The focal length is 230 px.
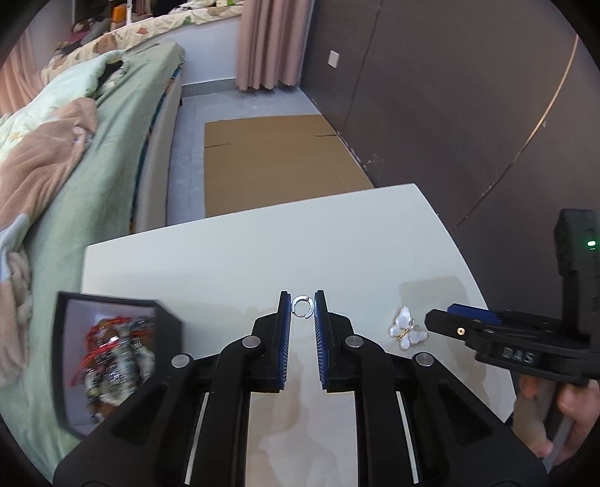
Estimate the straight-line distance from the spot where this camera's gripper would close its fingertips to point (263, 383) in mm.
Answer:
73

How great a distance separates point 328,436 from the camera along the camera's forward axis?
13.7cm

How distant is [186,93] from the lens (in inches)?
47.46

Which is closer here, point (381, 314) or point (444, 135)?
point (381, 314)

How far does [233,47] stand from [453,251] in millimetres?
1625

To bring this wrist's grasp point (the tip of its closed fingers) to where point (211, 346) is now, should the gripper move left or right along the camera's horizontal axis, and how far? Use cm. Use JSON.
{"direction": "left", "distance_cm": 7.2}

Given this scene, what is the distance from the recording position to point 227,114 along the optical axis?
113.7 cm

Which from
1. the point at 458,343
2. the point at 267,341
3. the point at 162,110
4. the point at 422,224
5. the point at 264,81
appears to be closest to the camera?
the point at 267,341

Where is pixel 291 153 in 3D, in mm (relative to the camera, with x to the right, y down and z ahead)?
(-41, -398, 1000)

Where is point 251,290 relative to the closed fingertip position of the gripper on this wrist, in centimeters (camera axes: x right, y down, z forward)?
(-4.3, 0.9, 6.7)

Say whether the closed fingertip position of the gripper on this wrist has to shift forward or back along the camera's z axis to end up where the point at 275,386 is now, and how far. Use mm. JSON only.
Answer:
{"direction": "back", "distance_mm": 72}

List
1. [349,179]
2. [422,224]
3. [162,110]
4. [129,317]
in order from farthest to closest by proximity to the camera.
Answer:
1. [349,179]
2. [162,110]
3. [422,224]
4. [129,317]

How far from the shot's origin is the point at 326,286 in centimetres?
21.0

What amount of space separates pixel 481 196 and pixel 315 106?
1155 mm

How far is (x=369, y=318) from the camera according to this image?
0.198 m

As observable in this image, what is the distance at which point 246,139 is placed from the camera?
1.024 m

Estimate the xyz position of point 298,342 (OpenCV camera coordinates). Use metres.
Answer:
(-0.002, 0.085, 0.180)

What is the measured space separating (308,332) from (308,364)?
28mm

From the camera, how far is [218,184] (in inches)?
33.43

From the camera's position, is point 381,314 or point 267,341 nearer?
point 267,341

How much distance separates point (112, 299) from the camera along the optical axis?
120 millimetres

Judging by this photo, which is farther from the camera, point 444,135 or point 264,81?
point 264,81

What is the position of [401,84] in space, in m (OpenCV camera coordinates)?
(0.363, -0.559, 0.630)

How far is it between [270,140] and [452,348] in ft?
3.551

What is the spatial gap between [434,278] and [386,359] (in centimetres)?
20.7

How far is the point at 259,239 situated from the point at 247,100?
140.3cm

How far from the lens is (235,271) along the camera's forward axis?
204 millimetres
